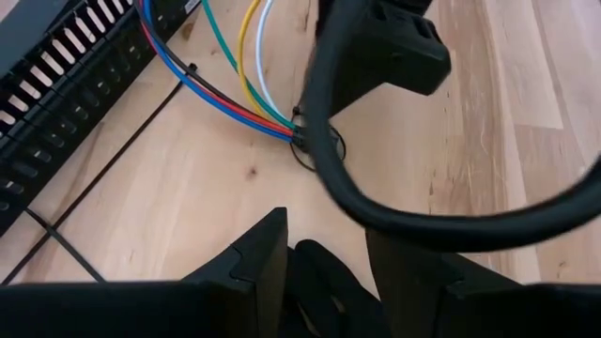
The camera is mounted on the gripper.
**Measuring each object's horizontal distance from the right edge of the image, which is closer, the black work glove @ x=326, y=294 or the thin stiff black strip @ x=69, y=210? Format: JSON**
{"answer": "the black work glove"}

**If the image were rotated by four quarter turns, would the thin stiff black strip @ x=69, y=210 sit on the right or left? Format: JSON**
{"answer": "left"}

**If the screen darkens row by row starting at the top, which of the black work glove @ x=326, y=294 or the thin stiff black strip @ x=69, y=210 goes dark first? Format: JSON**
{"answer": "the thin stiff black strip"}

